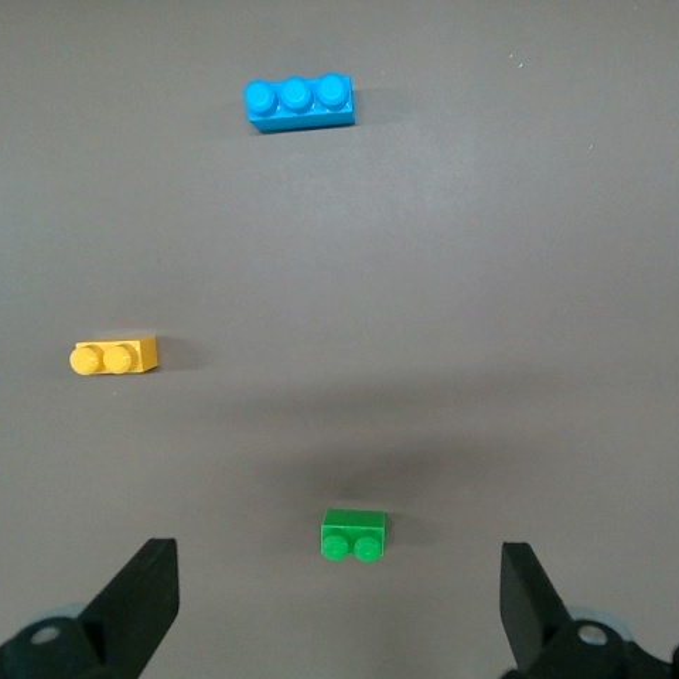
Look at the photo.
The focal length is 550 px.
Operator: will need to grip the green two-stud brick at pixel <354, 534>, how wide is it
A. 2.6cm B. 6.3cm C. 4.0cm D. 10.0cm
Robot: B
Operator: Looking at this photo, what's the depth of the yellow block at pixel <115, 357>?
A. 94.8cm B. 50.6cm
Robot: B
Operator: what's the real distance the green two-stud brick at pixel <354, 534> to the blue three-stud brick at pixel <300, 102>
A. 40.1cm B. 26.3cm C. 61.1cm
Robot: A
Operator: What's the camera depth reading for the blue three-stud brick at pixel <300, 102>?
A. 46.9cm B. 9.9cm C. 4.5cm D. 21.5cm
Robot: A
